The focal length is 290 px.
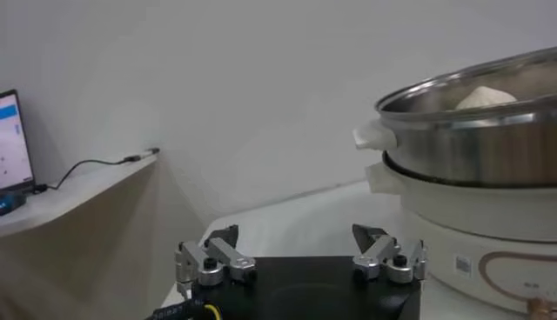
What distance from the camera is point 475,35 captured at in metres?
0.596

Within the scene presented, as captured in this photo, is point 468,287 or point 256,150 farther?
point 256,150

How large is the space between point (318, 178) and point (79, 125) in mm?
626

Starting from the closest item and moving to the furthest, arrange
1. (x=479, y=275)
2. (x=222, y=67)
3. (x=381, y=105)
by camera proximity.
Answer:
(x=479, y=275), (x=381, y=105), (x=222, y=67)

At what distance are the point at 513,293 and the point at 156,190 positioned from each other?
0.747 m

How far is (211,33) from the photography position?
637 mm

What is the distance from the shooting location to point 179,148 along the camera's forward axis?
72.4cm

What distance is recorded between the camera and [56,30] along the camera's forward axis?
2.172 ft

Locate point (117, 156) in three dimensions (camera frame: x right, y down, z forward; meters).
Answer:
(-0.430, -0.017, 0.744)

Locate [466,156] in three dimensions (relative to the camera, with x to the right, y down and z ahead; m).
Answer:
(0.164, -0.005, 0.252)

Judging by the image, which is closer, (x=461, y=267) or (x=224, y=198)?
(x=461, y=267)

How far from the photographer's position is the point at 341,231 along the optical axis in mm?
526

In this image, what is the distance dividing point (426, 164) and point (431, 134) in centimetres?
3.7

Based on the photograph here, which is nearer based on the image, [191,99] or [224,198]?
[191,99]

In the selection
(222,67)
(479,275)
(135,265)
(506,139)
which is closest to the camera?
(506,139)

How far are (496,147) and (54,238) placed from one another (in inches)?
42.13

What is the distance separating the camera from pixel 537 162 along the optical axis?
220mm

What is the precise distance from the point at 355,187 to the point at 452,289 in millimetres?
363

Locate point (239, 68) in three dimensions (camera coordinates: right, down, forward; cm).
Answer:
(-9.5, -21.6, 65.5)

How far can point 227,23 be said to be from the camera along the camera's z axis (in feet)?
2.063

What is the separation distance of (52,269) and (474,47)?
1287mm

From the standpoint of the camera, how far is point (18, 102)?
70.4 cm

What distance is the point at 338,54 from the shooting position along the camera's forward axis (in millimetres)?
629
